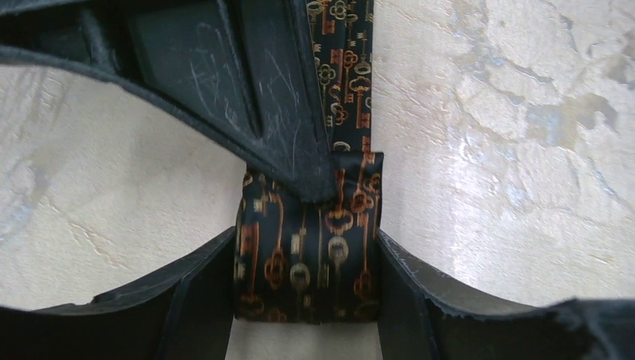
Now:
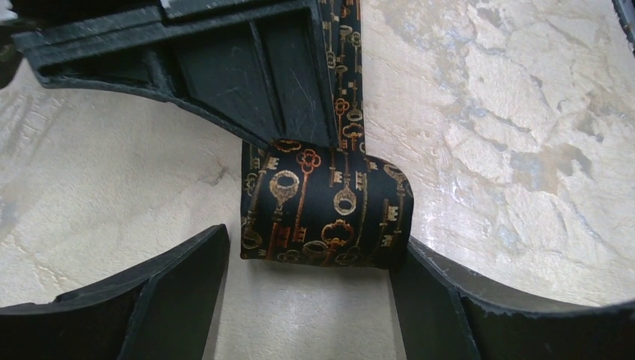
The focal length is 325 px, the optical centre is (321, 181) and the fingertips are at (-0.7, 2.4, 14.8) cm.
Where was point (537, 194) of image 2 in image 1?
[552, 150]
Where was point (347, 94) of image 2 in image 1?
[356, 46]
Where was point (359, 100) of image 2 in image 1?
[368, 52]
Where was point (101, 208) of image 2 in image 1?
[120, 171]
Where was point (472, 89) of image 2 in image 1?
[490, 35]
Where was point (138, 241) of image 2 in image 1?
[155, 200]
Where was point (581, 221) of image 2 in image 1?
[597, 177]
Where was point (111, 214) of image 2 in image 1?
[130, 176]
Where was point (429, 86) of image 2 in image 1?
[443, 34]
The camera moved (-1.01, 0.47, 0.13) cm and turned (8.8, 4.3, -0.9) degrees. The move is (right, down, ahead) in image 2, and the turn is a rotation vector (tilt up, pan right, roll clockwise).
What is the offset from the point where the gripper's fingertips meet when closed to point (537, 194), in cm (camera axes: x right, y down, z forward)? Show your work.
Match in image 1: (552, 150)
Lens distortion: small
Corrected for the turn = (552, 150) rotated by (-8.8, -4.3, 0.9) degrees = (517, 204)
Parallax in x = 517 - 537 = -20 px
Pixels from centre = 517 - 321 = 196 px
Depth = (focal length · move right - pixels from centre · move ahead) / parallax = (325 · (-1.01) - 196 · 0.13) / (-20) = (-328.25 - 25.48) / (-20) = -353.73 / (-20) = 17.7 cm
Right of the camera ≈ 11.9 cm
Down from the camera ≈ 0.8 cm
Offset = (right, down, depth) - fingertips = (11.9, 0.8, 17.7) - (-0.7, 2.4, 14.8) = (12.6, -1.6, 2.9) cm
Is that point where the fingertips would close? no
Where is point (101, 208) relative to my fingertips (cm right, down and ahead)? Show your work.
Match in image 1: (120, 171)
Lens distortion: small
Corrected for the turn = (120, 171) rotated by (-8.8, -4.3, 0.9) degrees = (83, 218)
Parallax in x = 83 - 101 = -18 px
Pixels from centre = 83 - 321 = -238 px
Depth = (focal length · move right - pixels from centre · move ahead) / parallax = (325 · (-1.01) - (-238) · 0.13) / (-18) = (-328.25 - (-30.94)) / (-18) = -297.31 / (-18) = 16.5 cm
Right of the camera = (x - centre x) · depth / focal length = (101 - 321) · 16.5 / 325 = -11.2 cm
Down from the camera = (y - centre y) · depth / focal length = (208 - 181) · 16.5 / 325 = 1.4 cm
Offset = (right, down, depth) - fingertips = (-11.2, 1.4, 16.5) - (-0.7, 2.4, 14.8) = (-10.5, -1.0, 1.7) cm
Is that point where the fingertips would close? no
